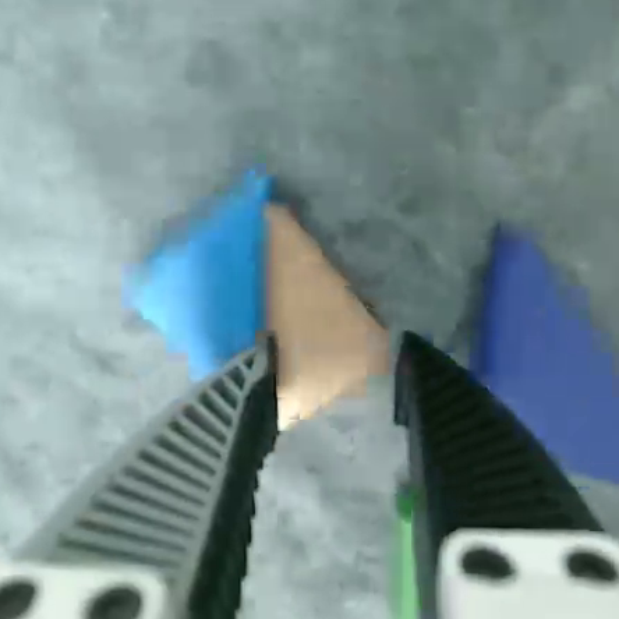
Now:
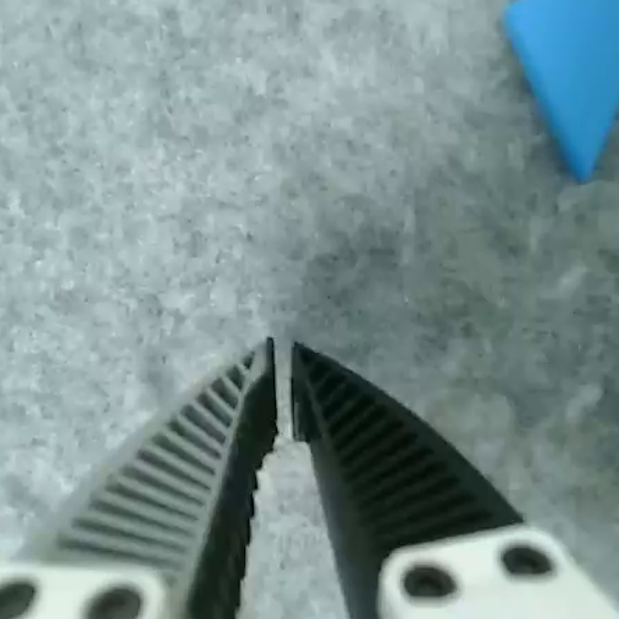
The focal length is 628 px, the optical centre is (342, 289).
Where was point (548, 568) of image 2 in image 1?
on the gripper
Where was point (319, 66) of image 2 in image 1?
out of view
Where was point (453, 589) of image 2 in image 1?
on the gripper
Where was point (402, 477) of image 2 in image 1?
on the gripper
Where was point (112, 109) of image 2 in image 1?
out of view
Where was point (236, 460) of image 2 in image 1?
on the gripper
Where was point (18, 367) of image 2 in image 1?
out of view
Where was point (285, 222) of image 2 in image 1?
out of view
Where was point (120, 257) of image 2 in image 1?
out of view
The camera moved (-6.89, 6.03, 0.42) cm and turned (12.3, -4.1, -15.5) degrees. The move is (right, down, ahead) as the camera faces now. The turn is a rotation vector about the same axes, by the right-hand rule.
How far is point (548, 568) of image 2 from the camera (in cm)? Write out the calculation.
Match in image 1: it moves with the camera, so can't triangulate
Estimated depth ≈ 7.3 cm
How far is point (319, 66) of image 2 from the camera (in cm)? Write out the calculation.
Match in image 1: out of view, so can't triangulate
Estimated depth ≈ 12.2 cm
